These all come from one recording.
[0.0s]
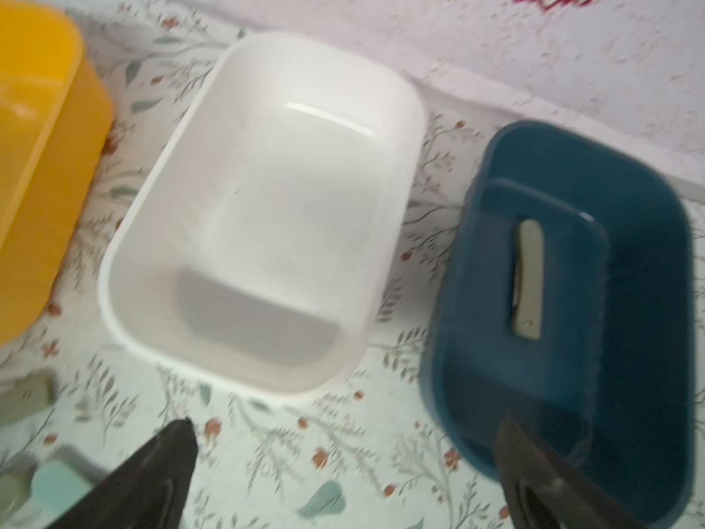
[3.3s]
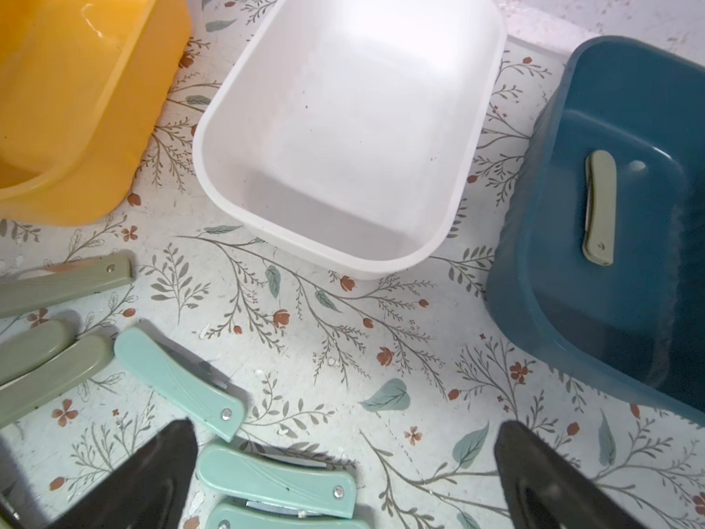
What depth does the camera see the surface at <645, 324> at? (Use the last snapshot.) About 0.250 meters.
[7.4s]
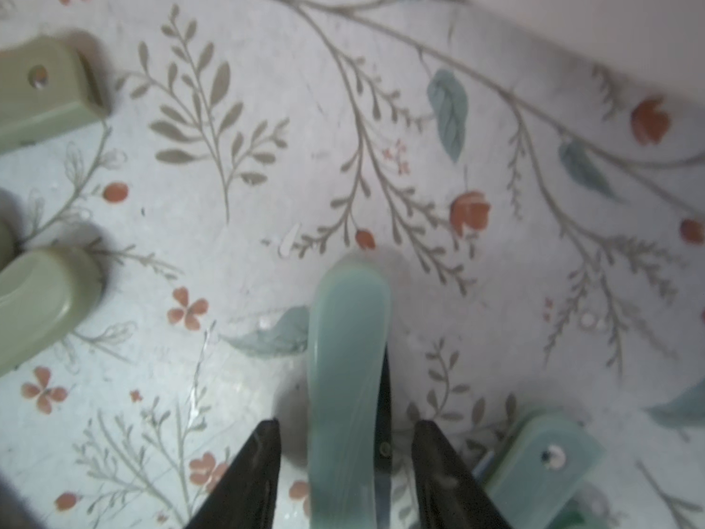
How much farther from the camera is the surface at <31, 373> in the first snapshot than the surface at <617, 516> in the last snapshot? 0.117 meters.
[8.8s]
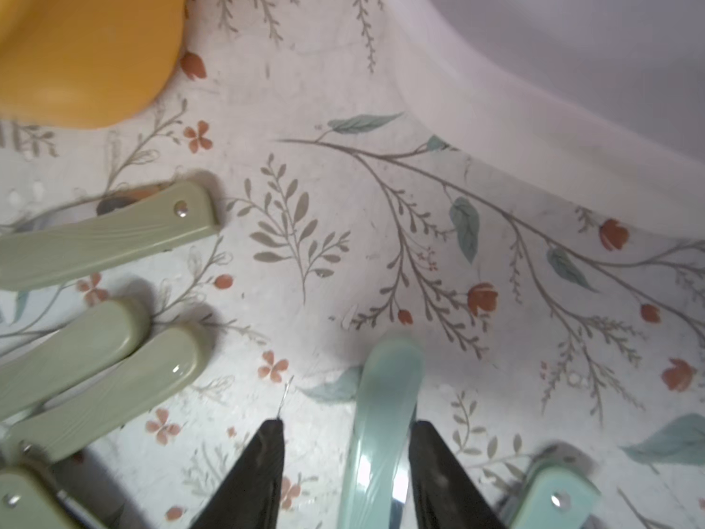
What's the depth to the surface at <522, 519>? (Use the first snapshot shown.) About 0.085 meters.
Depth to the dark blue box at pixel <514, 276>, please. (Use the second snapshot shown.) About 0.185 meters.
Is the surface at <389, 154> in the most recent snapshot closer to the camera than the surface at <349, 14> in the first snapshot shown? Yes.
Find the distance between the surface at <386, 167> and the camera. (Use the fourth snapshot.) About 0.125 meters.
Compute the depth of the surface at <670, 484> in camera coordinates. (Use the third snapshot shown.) About 0.100 meters.
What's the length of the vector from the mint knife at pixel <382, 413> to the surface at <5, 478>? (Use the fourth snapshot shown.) About 0.150 meters.
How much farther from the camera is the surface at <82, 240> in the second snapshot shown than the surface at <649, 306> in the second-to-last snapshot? 0.135 meters.
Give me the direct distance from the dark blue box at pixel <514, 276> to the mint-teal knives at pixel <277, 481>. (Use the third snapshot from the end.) About 0.183 meters.
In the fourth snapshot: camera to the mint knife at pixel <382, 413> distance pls About 0.127 meters.
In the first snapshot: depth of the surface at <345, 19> About 0.335 meters.
